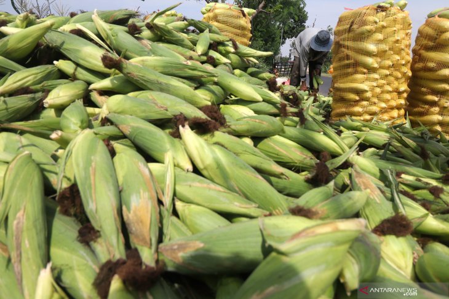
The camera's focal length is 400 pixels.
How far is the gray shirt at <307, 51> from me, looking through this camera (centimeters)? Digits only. 453.0
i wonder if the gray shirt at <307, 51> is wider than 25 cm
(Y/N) Y
